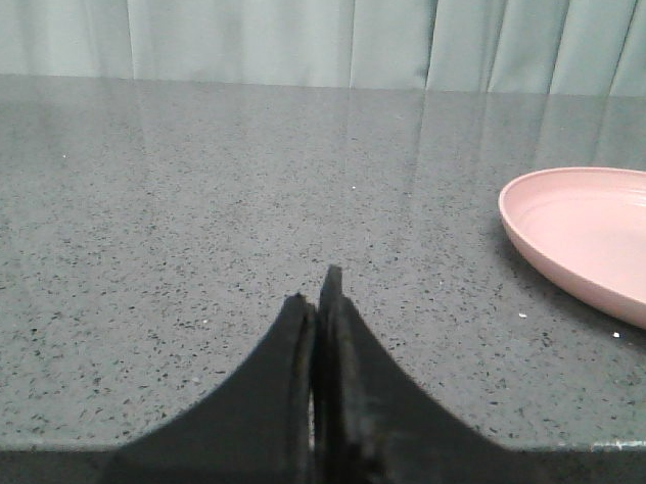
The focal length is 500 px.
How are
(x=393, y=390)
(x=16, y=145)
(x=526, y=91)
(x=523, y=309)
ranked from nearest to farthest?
(x=393, y=390) < (x=523, y=309) < (x=16, y=145) < (x=526, y=91)

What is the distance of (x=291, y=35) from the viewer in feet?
2.339

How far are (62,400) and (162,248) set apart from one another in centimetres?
11.8

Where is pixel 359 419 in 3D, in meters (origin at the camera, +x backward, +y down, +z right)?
(-0.066, 0.023, 0.005)

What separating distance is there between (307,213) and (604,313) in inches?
7.46

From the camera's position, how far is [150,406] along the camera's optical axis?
0.648 ft

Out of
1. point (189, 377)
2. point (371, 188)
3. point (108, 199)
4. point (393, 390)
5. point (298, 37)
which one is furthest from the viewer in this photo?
point (298, 37)

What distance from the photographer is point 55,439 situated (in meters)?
0.183

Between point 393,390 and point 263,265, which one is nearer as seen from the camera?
point 393,390

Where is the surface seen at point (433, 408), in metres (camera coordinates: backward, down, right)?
(-0.070, 0.023, 0.015)

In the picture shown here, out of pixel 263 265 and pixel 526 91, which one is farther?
pixel 526 91

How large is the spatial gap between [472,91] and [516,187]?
1.517ft

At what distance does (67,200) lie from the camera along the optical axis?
1.173ft

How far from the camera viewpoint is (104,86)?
0.684 meters

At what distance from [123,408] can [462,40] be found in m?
0.690

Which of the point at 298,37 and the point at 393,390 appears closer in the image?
the point at 393,390

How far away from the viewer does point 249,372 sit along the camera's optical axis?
78mm

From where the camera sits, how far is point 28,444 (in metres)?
0.180

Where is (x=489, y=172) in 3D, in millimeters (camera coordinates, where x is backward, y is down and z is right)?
(-444, -62, 147)

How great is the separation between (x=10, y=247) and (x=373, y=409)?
0.298m

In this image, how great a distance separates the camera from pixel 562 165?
466mm

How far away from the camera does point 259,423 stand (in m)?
0.063
